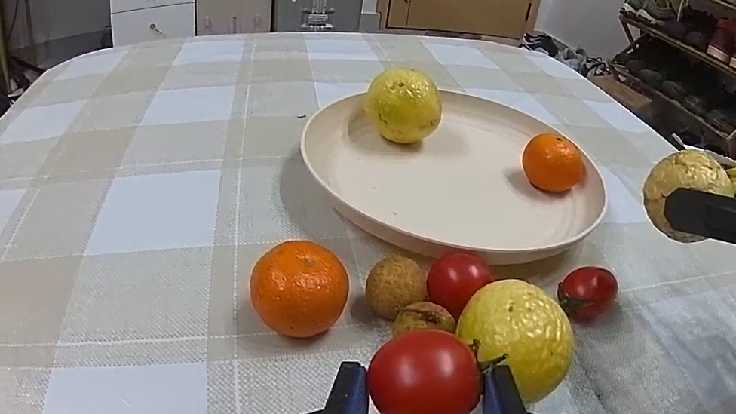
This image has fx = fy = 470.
1. After trading the spots of the lemon and the mandarin @ (x=554, y=163), which way would the lemon have moved in the picture, right or left?
right
2. Is a rightward move in the image the correct choice for getting from the mandarin @ (x=554, y=163) to the lemon?
no
